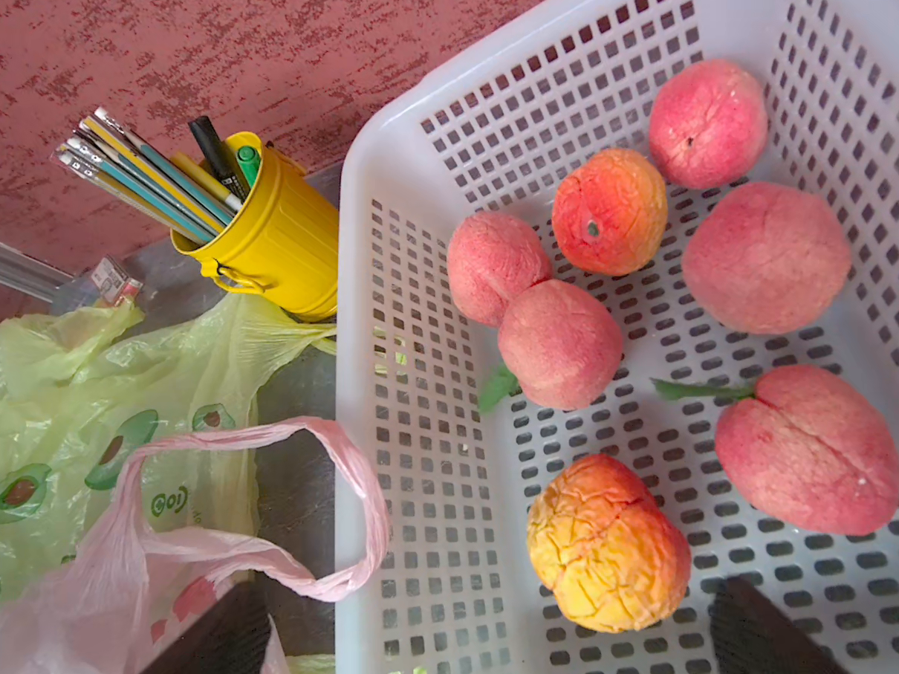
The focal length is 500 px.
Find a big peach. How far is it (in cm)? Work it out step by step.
Location: (561, 338)
Endpoints: (525, 290), (596, 397)
Size in pixels = √((596 − 525)² + (397 − 290)²) = 128 px
True size ≈ 6.3 cm
Depth = focal length × true size / size in pixels = 500 × 6.3 / 128 = 24.6 cm
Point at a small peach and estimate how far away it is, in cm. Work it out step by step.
Location: (497, 260)
Endpoints: (453, 300), (529, 226)
Size in pixels = √((529 − 453)² + (300 − 226)²) = 106 px
True size ≈ 6.1 cm
Depth = focal length × true size / size in pixels = 500 × 6.1 / 106 = 28.8 cm
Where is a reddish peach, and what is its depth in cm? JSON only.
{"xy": [709, 111], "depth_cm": 25.8}
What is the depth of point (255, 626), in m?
0.091
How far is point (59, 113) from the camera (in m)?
0.480
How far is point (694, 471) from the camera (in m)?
0.253
